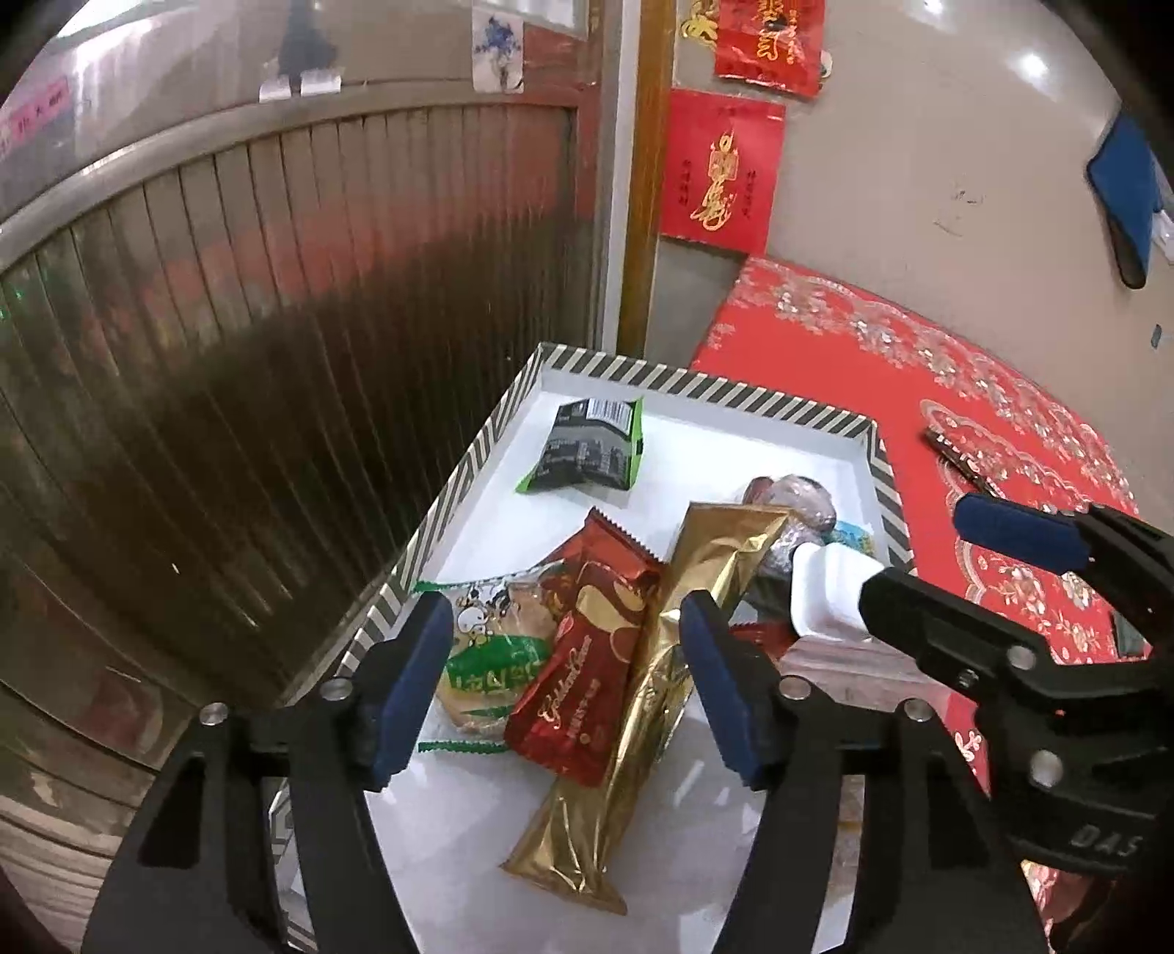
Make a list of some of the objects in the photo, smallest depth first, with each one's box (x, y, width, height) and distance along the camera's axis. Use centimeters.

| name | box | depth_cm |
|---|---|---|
| gold foil snack packet | [502, 503, 290, 411] | 11.0 |
| red snack packet | [504, 561, 155, 226] | 11.6 |
| white box | [271, 345, 642, 609] | 12.6 |
| green clear snack packet | [414, 560, 149, 192] | 14.0 |
| red snack packet | [730, 620, 68, 48] | 15.1 |
| red snack packet | [539, 508, 124, 111] | 19.3 |
| black green snack packet | [517, 398, 126, 94] | 22.6 |
| red snack packet | [660, 89, 124, 165] | 52.2 |

